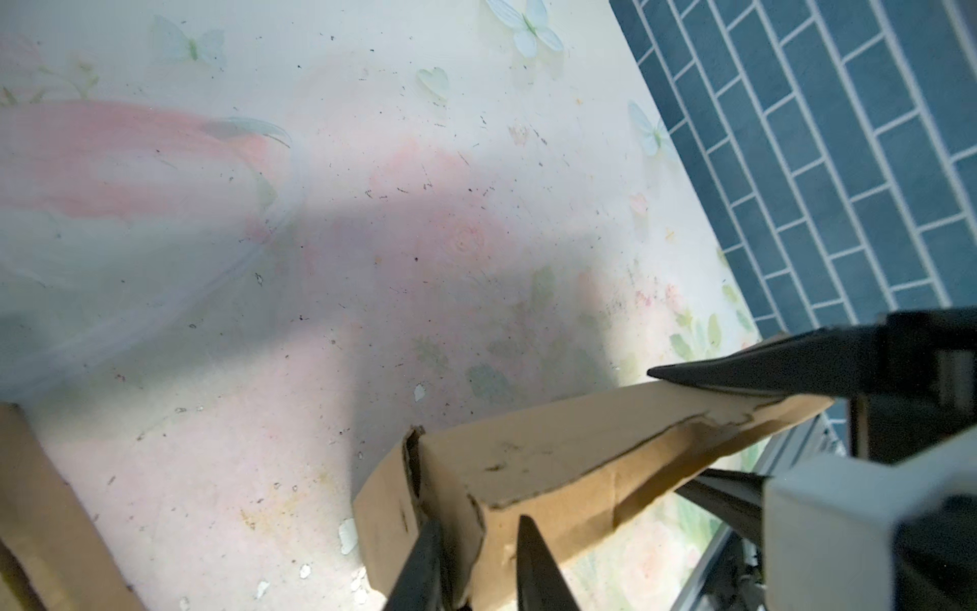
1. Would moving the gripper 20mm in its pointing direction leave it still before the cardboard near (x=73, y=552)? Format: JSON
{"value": true}
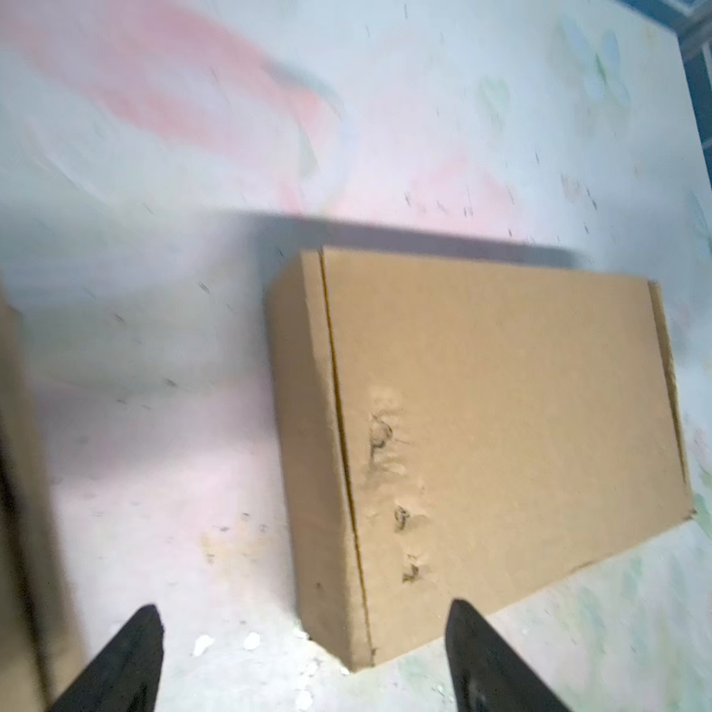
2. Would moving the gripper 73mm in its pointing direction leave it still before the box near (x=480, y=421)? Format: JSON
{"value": true}
